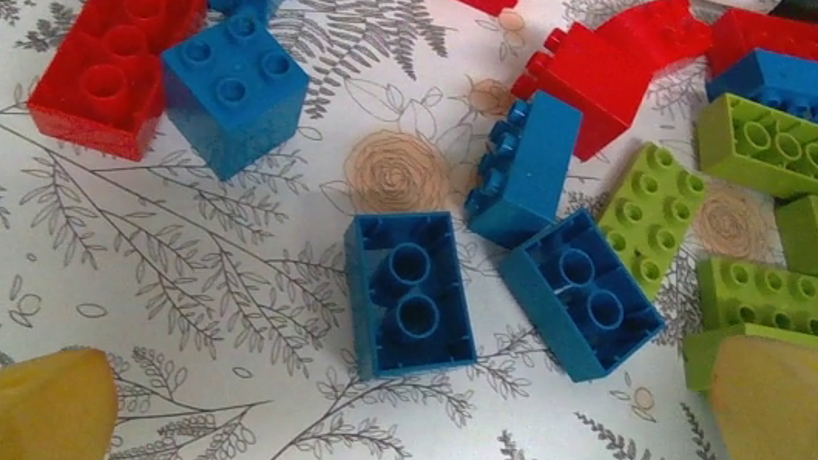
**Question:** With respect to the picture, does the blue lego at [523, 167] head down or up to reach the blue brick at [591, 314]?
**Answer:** down

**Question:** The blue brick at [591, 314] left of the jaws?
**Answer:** no

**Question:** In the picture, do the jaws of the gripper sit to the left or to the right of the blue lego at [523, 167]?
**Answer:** left

